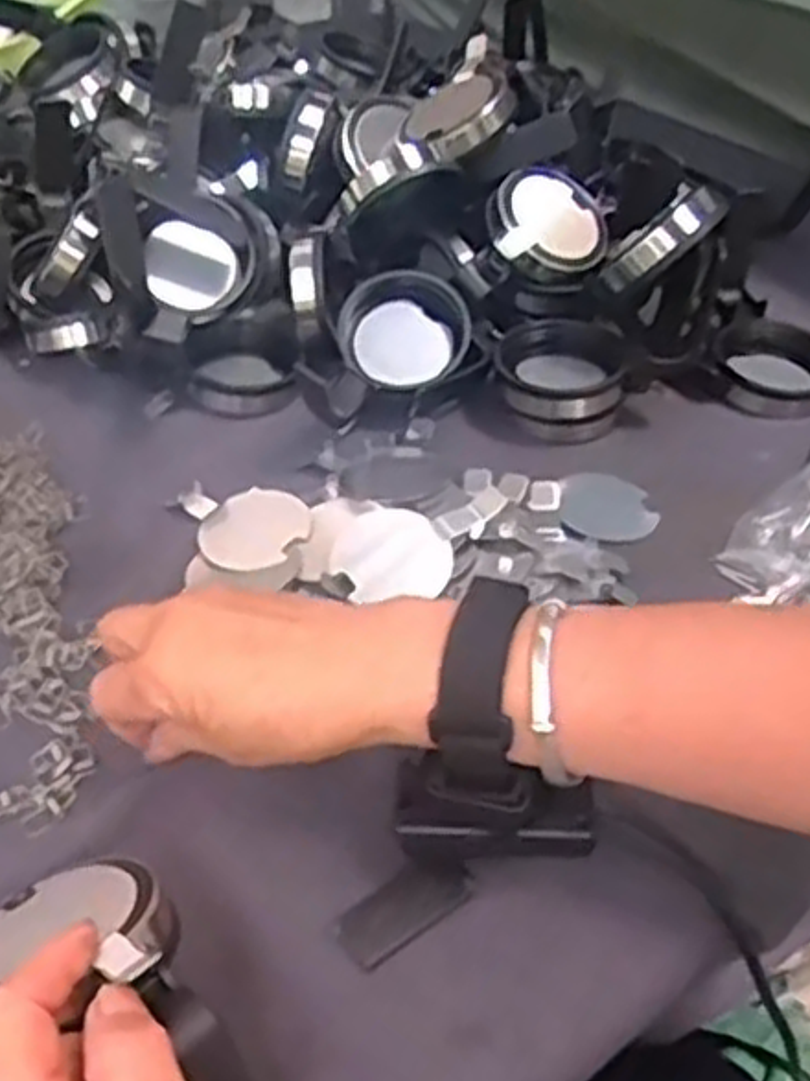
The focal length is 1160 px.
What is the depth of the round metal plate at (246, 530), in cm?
56.9
